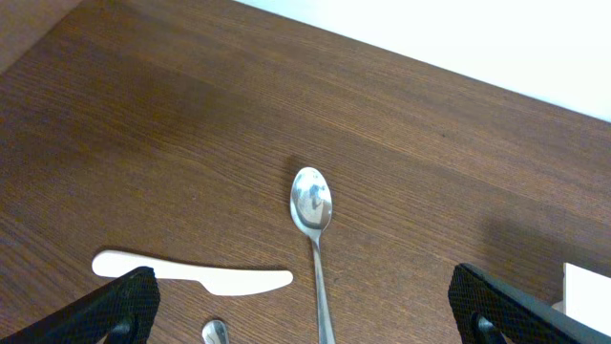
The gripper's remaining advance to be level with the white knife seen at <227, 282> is 13.4 cm.
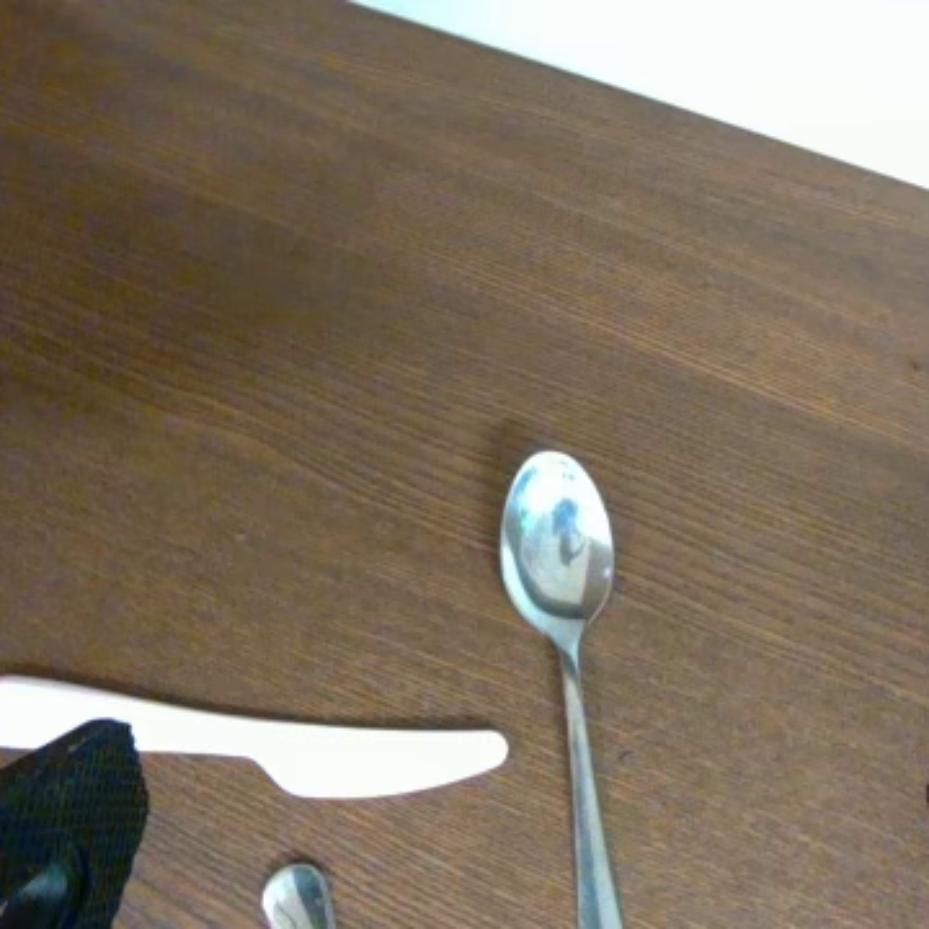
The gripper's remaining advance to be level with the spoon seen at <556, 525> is 18.6 cm.
